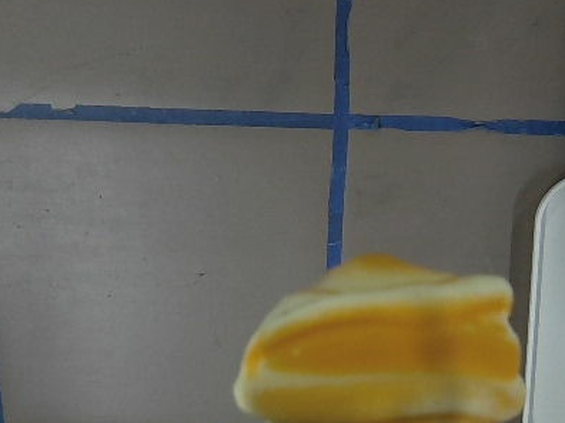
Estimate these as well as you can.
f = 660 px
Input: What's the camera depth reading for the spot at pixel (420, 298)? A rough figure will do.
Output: Around 0.13 m.
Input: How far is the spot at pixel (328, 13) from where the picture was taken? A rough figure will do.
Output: 0.43 m or so.
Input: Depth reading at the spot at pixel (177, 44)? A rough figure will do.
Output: Estimated at 0.44 m.
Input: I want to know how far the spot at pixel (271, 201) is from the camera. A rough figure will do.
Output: It's about 0.46 m away.
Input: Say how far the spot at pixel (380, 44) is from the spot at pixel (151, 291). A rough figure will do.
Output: Somewhere around 0.23 m.
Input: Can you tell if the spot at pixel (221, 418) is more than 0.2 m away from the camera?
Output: yes
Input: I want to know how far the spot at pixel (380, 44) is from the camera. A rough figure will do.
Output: 0.44 m or so.
